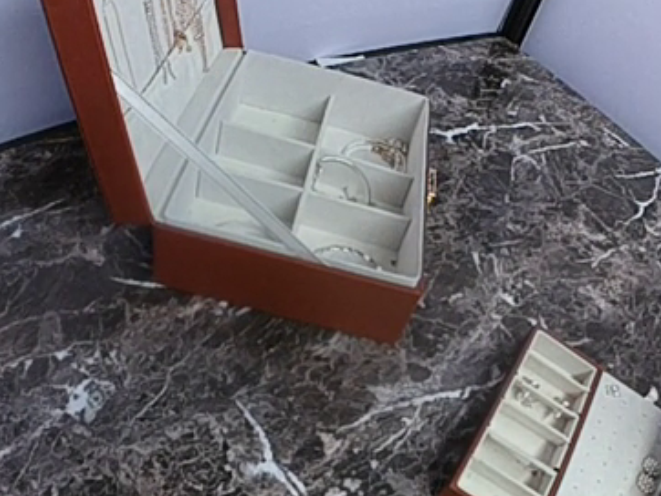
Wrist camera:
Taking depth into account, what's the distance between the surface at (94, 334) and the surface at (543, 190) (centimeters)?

Around 43.6 centimeters.

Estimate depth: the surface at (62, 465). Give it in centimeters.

Around 31.5 centimeters.

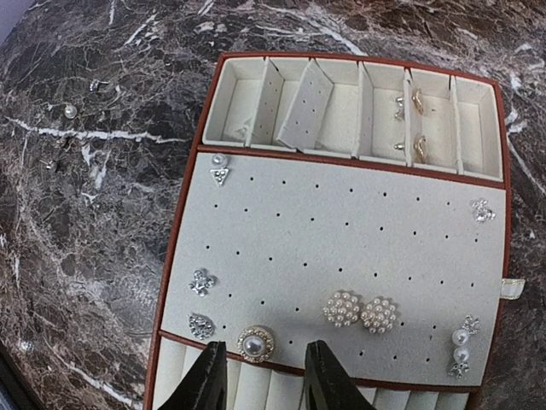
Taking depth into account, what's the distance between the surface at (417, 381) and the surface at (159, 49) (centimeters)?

Around 26.2 centimeters.

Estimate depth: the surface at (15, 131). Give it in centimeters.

Around 22.9 centimeters.

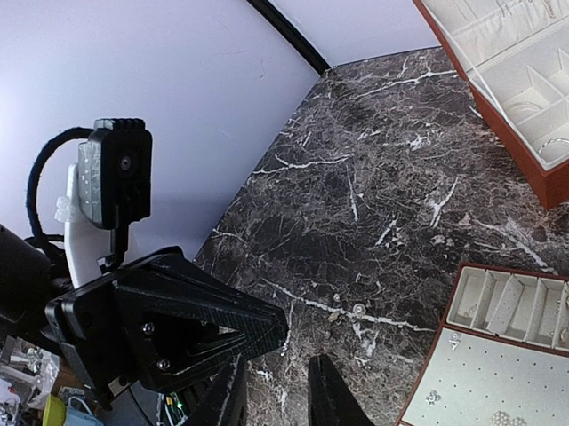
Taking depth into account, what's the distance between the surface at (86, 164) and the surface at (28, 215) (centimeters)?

Around 5.4 centimeters.

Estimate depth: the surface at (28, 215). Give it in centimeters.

Around 13.1 centimeters.

